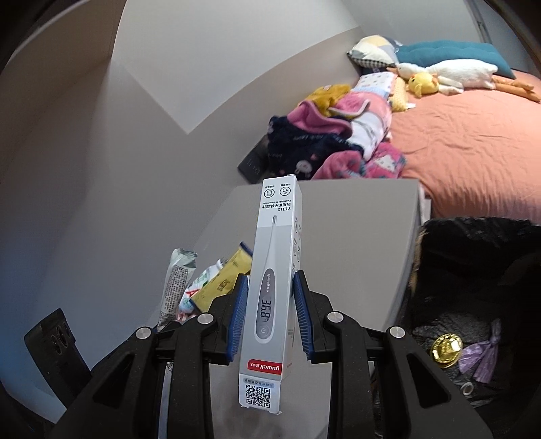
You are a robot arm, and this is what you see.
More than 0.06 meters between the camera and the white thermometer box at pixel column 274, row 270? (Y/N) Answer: Y
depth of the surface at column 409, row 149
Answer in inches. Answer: Around 25.4 inches
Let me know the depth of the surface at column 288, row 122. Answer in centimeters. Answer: Around 53.0 centimeters
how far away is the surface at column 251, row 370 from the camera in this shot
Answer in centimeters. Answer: Around 9.6 centimeters
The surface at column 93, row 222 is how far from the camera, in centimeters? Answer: Around 35.1 centimeters
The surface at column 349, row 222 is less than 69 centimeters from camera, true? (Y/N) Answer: Y
